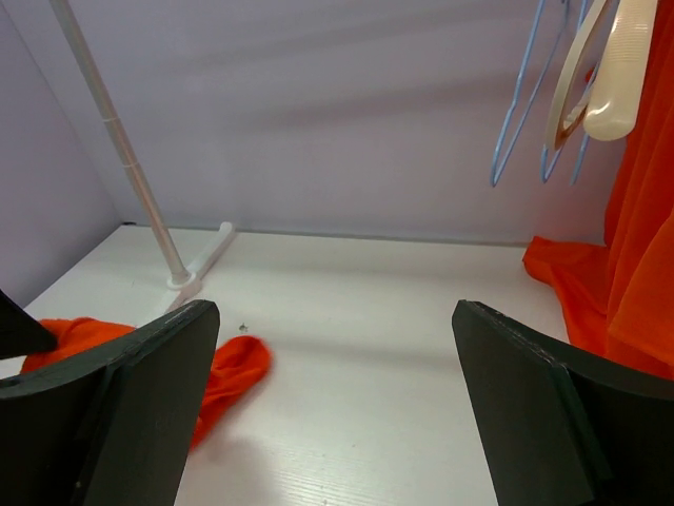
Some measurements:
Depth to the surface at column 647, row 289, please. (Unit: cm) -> Roughly 27.8 centimeters
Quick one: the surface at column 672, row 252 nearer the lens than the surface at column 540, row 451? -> No
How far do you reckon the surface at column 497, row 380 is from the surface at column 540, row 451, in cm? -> Roughly 2.4 centimeters
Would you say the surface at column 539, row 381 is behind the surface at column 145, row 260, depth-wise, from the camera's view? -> No
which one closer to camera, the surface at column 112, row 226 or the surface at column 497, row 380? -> The surface at column 497, row 380
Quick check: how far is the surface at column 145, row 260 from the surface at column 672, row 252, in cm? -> Roughly 86.5 centimeters
